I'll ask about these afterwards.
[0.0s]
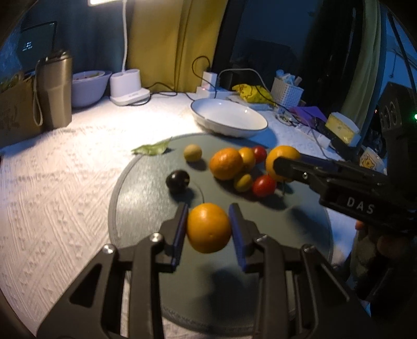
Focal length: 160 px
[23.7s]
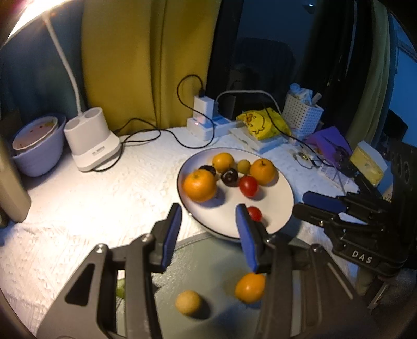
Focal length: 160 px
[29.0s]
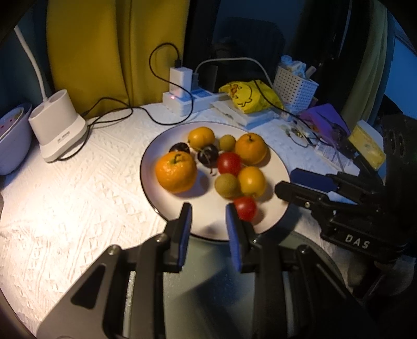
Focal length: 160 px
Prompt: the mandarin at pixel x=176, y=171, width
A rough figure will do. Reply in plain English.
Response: Looks like 41mm.

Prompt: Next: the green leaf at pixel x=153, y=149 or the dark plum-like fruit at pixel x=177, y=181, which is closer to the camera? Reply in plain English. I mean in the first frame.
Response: The dark plum-like fruit is the nearer one.

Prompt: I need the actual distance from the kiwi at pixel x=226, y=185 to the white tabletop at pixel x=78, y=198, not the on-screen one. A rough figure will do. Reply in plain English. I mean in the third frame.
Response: About 176mm.

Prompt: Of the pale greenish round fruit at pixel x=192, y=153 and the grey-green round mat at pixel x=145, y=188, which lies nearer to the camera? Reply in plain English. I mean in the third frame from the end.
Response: It looks like the grey-green round mat is nearer.

